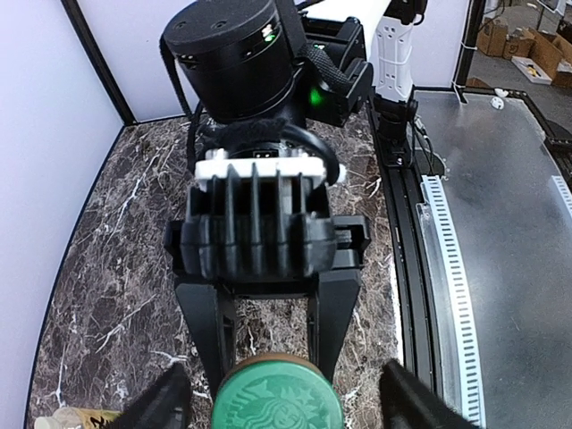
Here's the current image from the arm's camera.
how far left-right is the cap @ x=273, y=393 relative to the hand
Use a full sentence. The lateral shift required before the jaws line up with the cap @ x=273, y=393 is 0.4 centimetres to the left.
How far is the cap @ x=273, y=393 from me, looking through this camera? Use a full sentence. From the lens, the cap @ x=273, y=393 is about 9.1 centimetres away.
